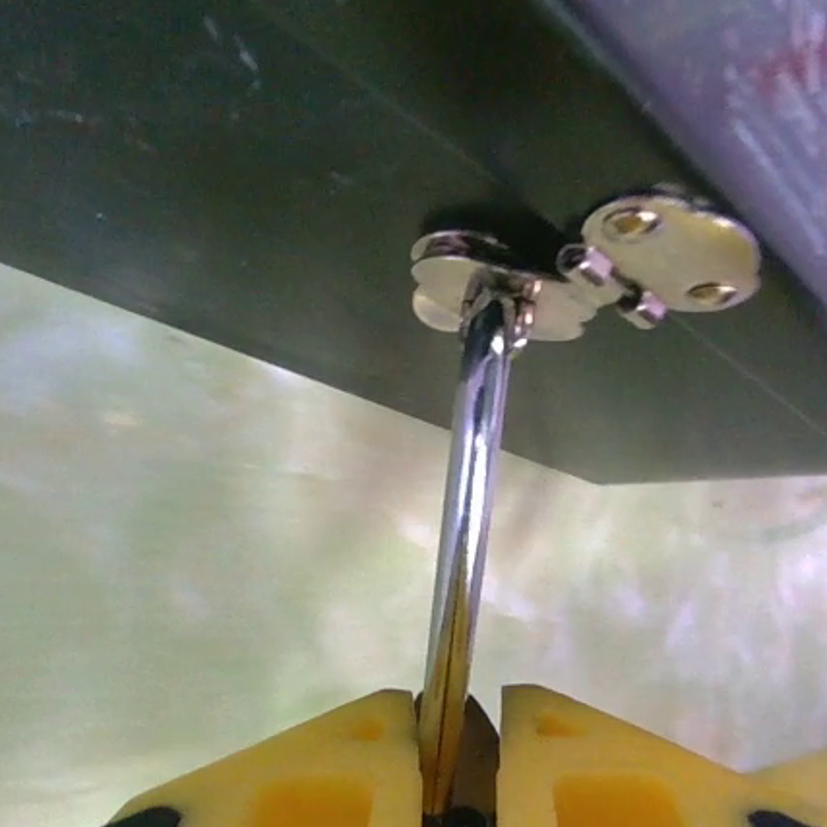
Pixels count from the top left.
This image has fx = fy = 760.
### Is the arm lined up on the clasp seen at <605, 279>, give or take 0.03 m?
no

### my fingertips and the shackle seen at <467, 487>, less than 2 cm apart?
no

